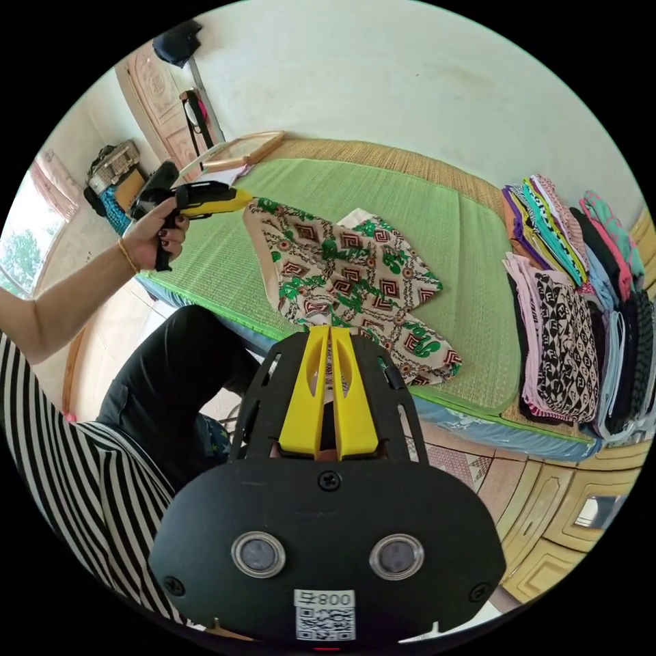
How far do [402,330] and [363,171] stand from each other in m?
0.663

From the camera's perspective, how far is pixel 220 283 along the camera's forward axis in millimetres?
452

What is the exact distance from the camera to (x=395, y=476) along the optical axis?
0.147 ft

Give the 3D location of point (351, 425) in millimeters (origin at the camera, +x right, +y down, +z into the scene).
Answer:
(8, 34, 67)

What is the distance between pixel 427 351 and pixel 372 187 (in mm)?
581

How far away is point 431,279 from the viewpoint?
413 millimetres

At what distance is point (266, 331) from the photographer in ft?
1.310

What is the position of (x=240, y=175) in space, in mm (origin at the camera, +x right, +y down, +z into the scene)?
(-423, -737, 659)

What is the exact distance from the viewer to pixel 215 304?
0.434 meters

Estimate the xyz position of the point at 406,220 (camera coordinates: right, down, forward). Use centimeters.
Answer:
(22.7, -34.0, 49.4)

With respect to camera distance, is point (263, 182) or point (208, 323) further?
point (263, 182)

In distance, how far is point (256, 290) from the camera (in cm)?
43.9

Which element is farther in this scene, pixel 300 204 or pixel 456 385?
pixel 300 204

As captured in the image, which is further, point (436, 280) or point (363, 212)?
point (363, 212)

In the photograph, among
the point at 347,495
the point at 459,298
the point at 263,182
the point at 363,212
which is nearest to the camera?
the point at 347,495

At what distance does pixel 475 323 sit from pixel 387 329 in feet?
0.781

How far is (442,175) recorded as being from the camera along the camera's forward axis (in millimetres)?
570

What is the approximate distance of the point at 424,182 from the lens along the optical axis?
1.820ft

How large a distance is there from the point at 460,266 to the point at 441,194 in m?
0.349

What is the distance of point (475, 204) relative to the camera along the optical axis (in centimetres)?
51.7

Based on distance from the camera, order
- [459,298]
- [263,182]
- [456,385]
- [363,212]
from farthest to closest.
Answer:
[263,182], [363,212], [459,298], [456,385]

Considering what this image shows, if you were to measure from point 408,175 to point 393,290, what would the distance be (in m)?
0.575

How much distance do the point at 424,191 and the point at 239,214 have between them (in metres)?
0.665
